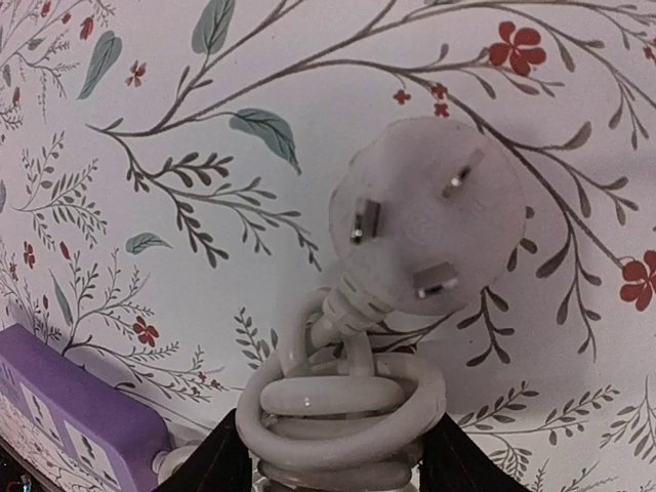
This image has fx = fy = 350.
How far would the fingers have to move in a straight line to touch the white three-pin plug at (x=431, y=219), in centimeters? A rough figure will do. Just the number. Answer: 7
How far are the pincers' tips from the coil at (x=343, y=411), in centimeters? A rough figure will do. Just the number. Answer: 2
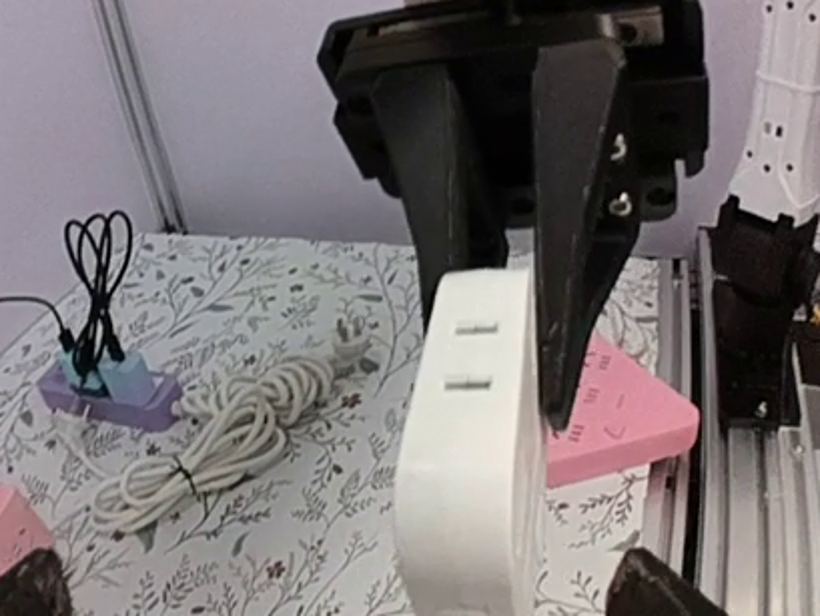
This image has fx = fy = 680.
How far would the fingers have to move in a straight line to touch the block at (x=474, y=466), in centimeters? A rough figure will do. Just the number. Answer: 3
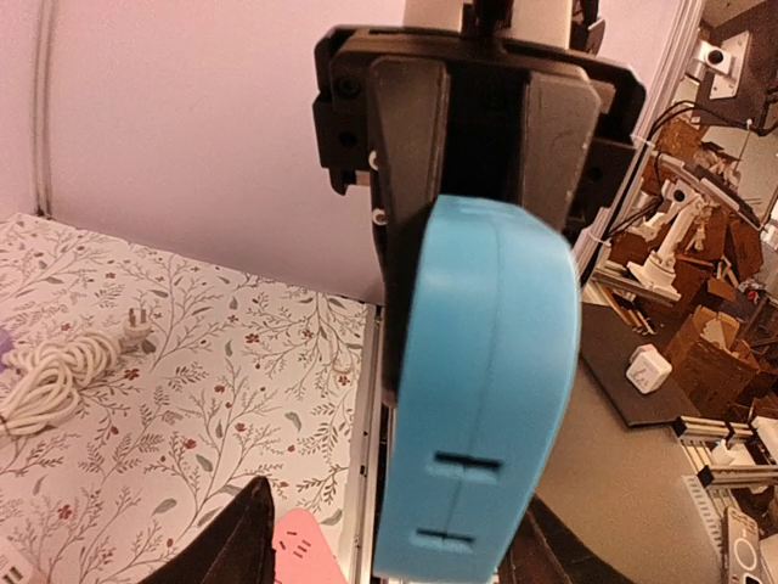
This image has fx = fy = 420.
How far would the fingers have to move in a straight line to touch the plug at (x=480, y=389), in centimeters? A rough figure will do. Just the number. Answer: 7
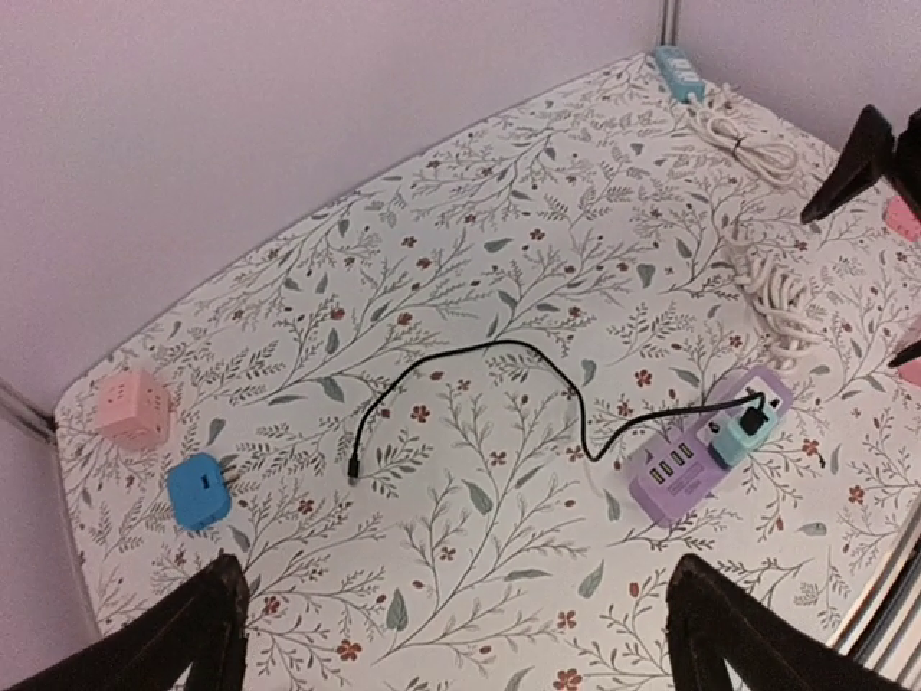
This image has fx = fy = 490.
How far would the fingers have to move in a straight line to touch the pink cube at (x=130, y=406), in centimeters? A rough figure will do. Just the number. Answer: 44
